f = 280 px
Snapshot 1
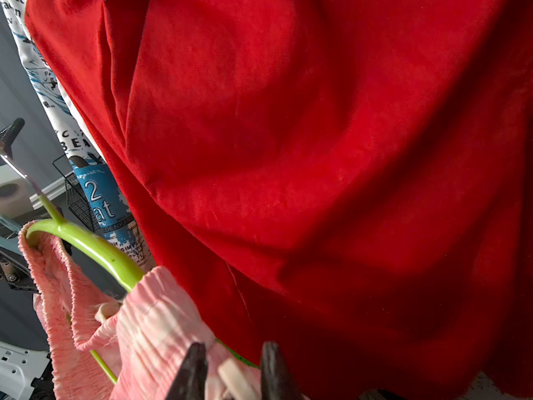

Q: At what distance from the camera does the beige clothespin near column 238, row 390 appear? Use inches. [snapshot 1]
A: 3.0 inches
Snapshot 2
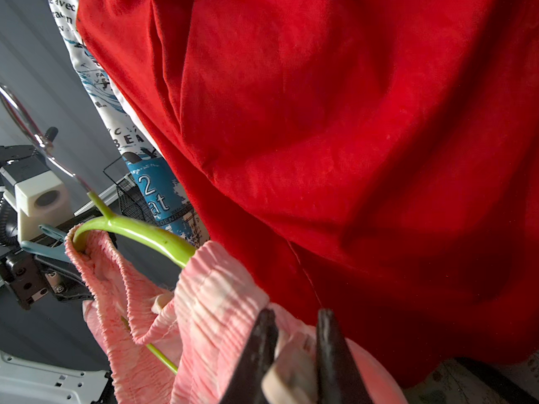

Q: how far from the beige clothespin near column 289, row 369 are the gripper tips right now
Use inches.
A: 1.1 inches
